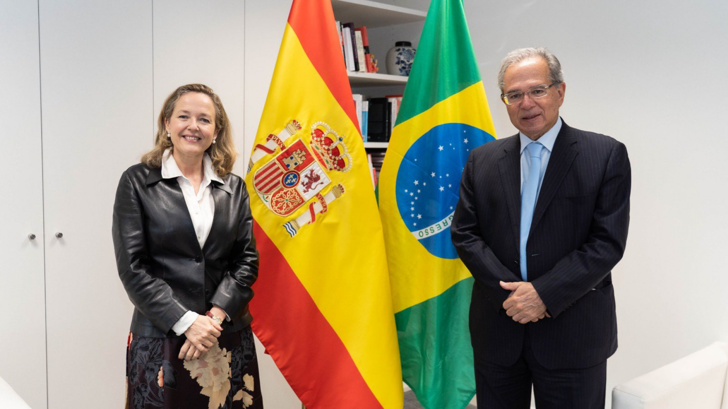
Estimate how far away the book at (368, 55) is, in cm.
315.8
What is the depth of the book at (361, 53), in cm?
311.9
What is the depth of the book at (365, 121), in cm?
319.9
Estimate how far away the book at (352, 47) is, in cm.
308.8
